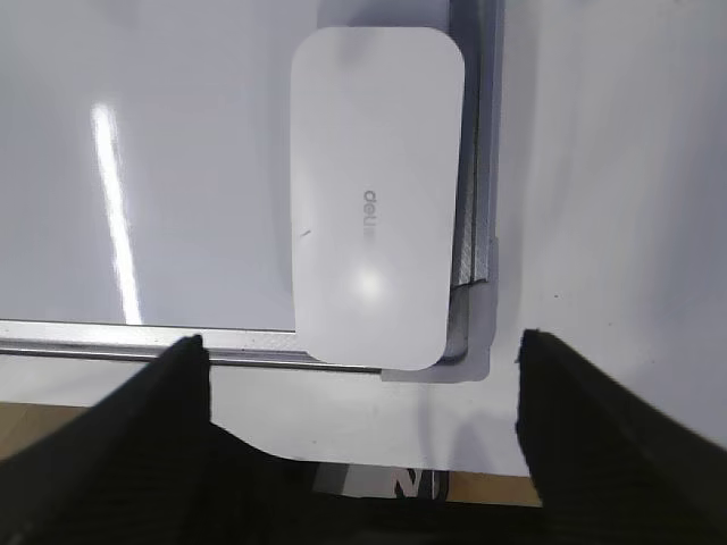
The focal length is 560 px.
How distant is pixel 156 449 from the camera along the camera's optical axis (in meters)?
0.092

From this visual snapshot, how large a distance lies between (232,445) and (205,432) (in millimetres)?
198

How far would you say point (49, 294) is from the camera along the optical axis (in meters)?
0.279

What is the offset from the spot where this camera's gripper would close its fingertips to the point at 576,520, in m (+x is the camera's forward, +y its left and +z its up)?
(-0.028, -0.036, -0.019)

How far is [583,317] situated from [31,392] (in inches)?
11.50

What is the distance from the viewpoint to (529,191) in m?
0.236

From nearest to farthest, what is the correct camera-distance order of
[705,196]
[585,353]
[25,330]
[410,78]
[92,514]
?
[92,514], [410,78], [705,196], [585,353], [25,330]

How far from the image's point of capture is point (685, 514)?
6.3cm

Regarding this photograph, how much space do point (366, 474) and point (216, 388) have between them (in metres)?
0.091

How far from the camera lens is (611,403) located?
8.9 centimetres

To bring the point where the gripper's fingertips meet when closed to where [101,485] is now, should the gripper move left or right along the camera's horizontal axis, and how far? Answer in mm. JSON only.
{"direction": "left", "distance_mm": 33}

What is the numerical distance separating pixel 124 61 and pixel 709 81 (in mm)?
236

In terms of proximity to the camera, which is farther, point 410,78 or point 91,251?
point 91,251

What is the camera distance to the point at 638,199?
0.230 meters

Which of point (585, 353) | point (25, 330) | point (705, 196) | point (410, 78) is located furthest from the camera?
point (25, 330)

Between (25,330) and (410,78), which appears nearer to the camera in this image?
(410,78)

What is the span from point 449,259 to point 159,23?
0.155 metres

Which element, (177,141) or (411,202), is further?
(177,141)

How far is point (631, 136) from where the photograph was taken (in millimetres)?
224

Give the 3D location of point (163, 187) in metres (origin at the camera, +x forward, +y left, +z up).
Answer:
(0.255, 0.092, 0.029)

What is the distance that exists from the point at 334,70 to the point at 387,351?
11.0cm

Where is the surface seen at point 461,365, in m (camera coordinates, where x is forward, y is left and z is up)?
(0.246, -0.042, -0.050)

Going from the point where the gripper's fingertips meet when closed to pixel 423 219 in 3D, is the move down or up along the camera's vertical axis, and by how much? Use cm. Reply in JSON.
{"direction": "up", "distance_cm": 3.7}

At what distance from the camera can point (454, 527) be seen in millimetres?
303

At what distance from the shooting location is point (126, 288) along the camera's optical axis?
0.892ft

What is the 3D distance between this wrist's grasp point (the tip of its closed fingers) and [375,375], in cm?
15.7

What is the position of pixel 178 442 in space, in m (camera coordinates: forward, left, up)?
(0.102, 0.034, -0.035)
